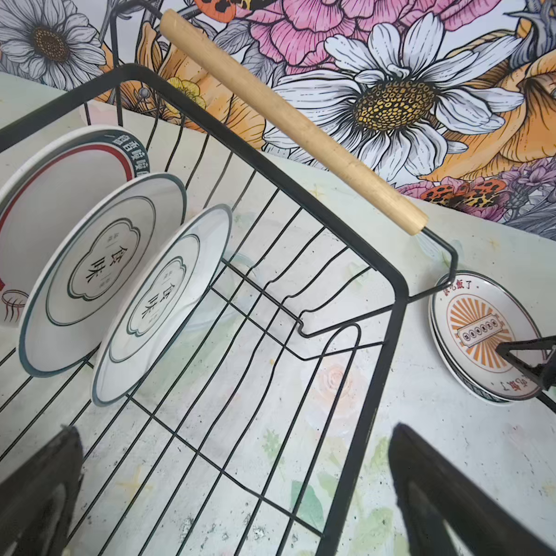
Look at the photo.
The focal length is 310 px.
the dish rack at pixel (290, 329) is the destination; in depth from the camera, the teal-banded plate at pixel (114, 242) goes farther
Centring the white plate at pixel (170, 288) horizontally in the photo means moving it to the right.
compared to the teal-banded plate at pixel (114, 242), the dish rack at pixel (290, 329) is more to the right in this shot.
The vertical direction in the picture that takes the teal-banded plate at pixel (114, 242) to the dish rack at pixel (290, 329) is down.
